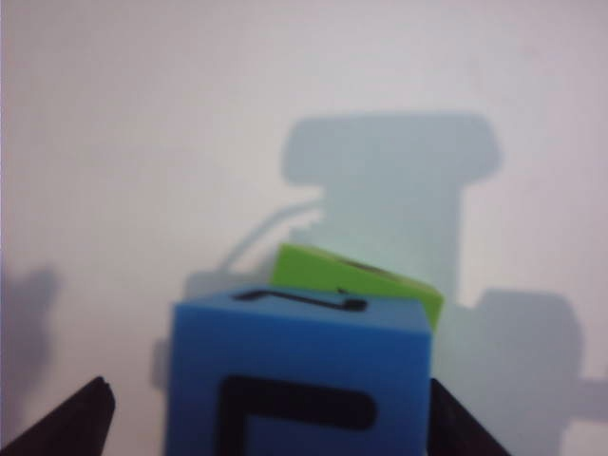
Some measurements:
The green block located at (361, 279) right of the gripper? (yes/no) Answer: yes
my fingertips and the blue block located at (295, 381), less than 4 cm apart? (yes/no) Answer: yes
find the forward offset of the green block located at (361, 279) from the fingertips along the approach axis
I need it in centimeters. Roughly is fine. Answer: 4 cm
